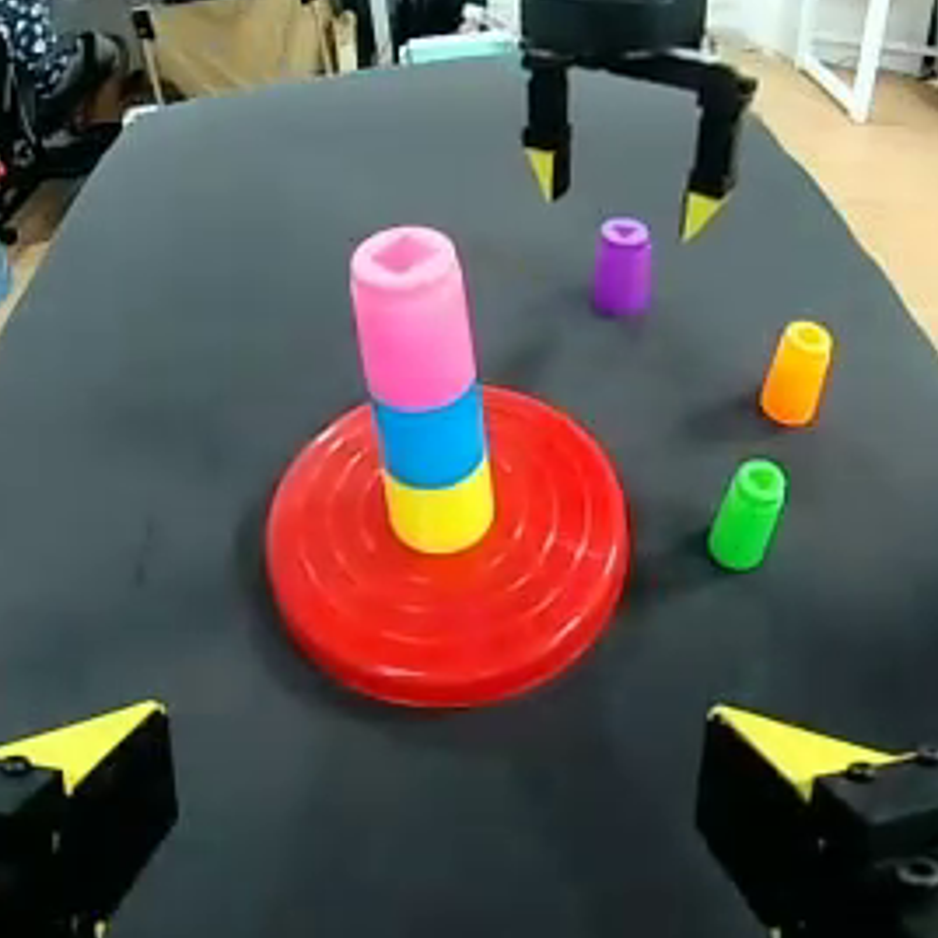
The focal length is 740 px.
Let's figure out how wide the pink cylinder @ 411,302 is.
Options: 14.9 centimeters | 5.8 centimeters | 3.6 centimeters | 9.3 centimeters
3.6 centimeters
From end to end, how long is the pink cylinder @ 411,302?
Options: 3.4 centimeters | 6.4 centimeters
6.4 centimeters
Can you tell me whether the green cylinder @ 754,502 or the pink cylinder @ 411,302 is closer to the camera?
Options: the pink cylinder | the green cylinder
the pink cylinder
